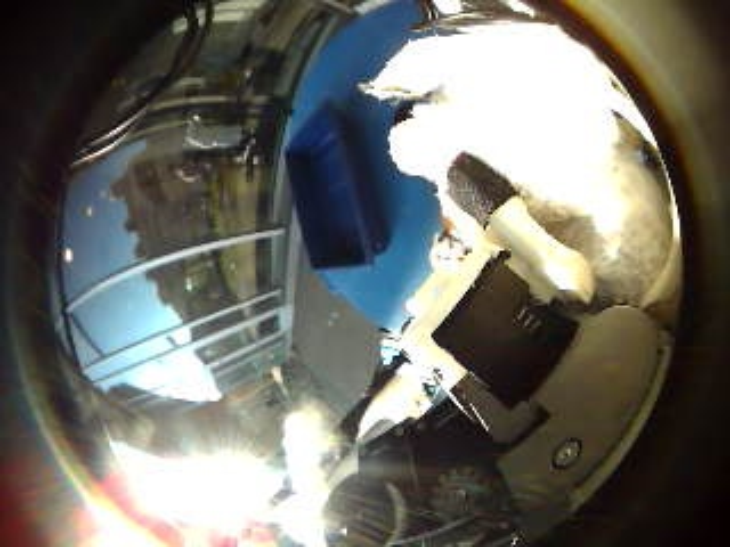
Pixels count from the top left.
* **line length the surface at [288, 295] to the surface at [338, 404]:** 2.7m
* **measured depth of the surface at [325, 315]:** 2.3m
* **the surface at [338, 404] observed depth:** 3.1m
* **the surface at [311, 327] compared to the surface at [379, 137], nearer:** the surface at [379, 137]
* **measured depth of the surface at [395, 265]:** 0.4m
